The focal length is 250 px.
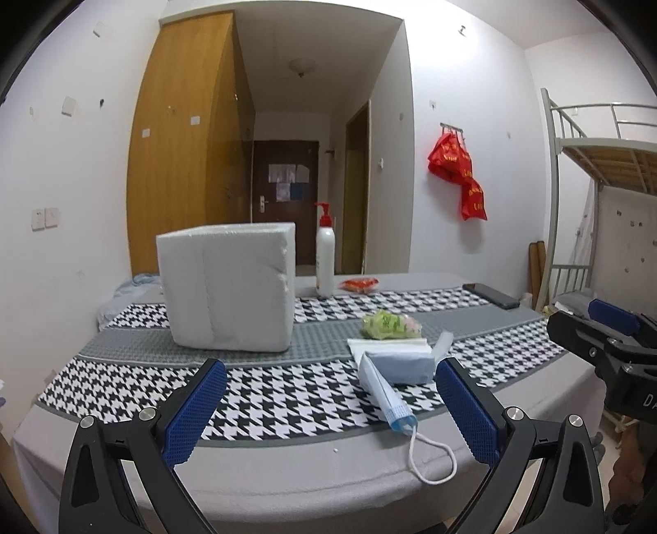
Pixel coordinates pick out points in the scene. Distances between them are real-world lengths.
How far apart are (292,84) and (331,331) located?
3.306m

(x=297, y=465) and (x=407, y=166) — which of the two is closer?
(x=297, y=465)

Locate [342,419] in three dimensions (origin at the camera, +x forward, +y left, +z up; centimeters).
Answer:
(22.0, -1.2, -12.8)

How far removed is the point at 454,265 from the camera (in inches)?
65.34

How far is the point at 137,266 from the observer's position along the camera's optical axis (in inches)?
52.17

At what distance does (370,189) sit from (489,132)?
1.192 m

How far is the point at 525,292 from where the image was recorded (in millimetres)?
1936

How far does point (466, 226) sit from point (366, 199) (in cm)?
101.2

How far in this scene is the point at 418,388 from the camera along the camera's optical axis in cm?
26.1

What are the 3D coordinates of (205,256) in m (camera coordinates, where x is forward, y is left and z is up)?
(0.282, 0.153, 0.036)

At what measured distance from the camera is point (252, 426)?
0.204 metres

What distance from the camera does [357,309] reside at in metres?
0.490

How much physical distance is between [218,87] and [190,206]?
2.805ft

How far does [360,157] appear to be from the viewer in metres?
2.717

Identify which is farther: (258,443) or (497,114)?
(497,114)

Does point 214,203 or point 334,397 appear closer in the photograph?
point 334,397

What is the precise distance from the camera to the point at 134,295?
44.15 inches
